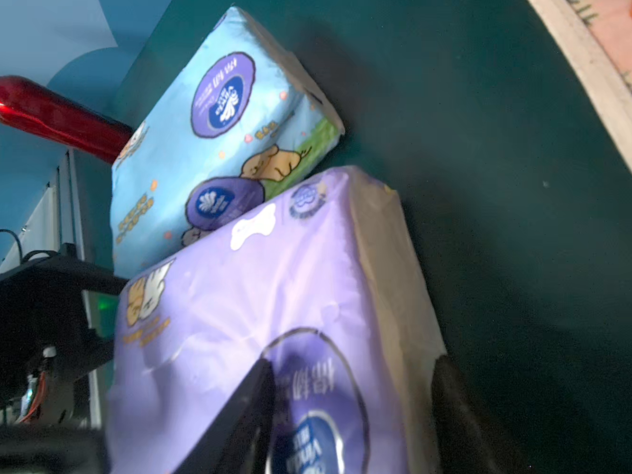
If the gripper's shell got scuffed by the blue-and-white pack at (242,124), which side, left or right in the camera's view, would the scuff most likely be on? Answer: Left
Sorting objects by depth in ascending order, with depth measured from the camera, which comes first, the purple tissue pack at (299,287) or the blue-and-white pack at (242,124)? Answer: The purple tissue pack
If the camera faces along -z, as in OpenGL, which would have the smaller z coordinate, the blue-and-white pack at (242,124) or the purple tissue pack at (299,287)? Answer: The blue-and-white pack
